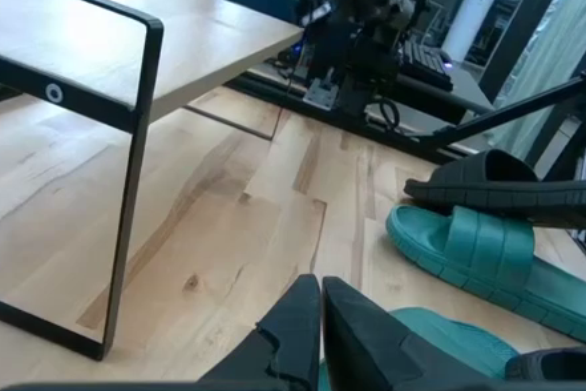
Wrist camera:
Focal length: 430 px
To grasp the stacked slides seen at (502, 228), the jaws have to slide right.
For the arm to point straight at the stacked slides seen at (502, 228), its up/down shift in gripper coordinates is 10.1 cm down.
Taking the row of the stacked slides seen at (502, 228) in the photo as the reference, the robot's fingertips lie below it.
